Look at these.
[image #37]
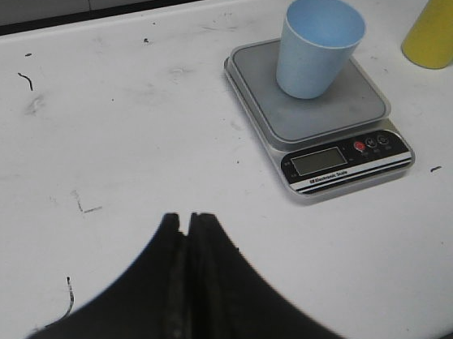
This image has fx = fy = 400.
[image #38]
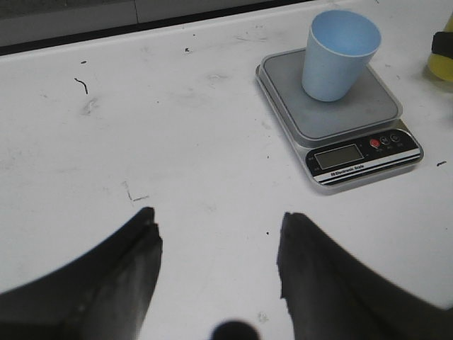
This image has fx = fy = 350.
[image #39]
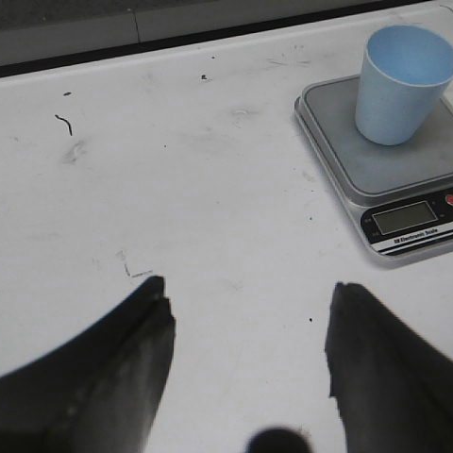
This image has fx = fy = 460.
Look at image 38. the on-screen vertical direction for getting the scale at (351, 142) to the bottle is up
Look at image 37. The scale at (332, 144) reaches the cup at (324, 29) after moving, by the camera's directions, 10 millimetres left, 119 millimetres up and 2 millimetres back.
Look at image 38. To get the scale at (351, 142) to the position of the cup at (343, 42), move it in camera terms 10 millimetres left, 117 millimetres up and 2 millimetres back.
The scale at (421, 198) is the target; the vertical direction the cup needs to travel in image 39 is down.
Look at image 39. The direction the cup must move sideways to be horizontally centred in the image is left.
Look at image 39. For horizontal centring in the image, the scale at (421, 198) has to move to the left.
